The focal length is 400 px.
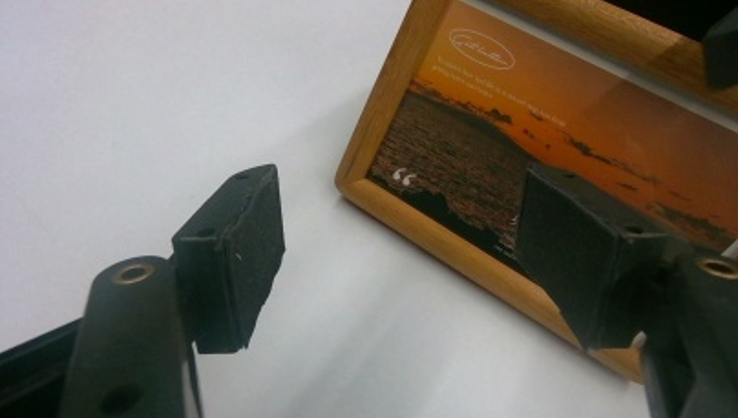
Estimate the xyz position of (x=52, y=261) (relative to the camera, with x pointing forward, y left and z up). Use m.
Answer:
(0.163, 0.130, -0.022)

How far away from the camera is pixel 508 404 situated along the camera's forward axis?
0.531 ft

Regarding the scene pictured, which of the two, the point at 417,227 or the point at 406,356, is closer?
the point at 406,356

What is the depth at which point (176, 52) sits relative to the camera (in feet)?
0.892

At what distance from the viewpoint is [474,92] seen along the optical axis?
0.171 m

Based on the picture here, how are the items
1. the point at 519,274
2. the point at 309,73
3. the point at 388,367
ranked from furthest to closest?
the point at 309,73 → the point at 519,274 → the point at 388,367

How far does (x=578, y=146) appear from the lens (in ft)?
0.532

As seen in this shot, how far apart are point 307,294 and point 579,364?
129 millimetres

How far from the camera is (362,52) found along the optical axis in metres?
0.321

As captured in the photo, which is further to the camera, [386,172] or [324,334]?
[386,172]

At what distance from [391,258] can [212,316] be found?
126 millimetres

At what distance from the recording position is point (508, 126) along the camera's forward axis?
0.170m

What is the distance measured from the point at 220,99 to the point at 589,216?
0.753ft

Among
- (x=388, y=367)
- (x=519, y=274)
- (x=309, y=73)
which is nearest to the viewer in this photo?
(x=388, y=367)

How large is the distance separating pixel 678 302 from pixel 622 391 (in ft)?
0.475

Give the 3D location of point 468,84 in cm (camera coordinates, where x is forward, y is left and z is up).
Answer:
(17.1, -4.3, 5.4)

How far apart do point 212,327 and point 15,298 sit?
0.126 meters

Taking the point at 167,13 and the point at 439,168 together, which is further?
the point at 167,13

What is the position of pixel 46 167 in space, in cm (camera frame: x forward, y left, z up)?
(19.2, 15.5, 2.0)

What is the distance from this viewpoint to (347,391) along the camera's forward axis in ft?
0.503

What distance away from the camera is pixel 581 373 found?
6.99 inches

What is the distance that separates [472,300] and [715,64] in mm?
128

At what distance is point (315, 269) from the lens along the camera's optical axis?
0.607ft
